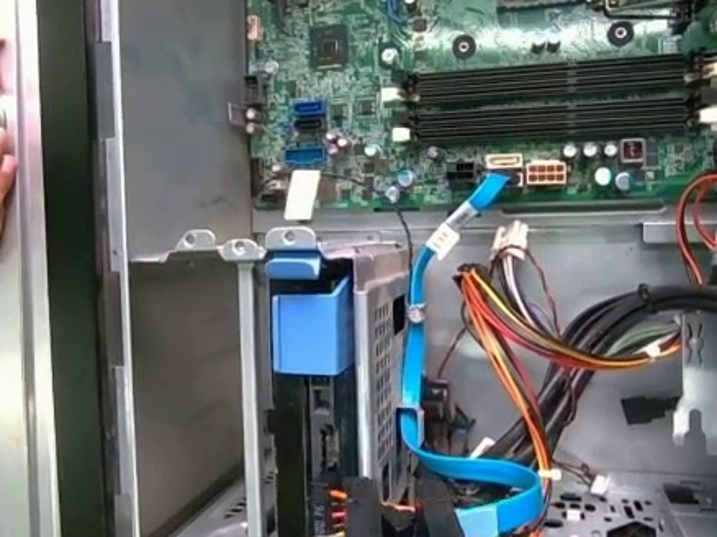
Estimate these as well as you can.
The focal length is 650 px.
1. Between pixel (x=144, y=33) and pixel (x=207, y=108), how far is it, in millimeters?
56
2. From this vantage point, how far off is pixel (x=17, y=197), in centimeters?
43.0
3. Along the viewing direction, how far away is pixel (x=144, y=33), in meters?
0.276
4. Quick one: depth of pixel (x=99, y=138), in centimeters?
21.5
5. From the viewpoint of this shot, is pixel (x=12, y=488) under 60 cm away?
Yes
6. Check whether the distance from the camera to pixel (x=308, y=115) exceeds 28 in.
No
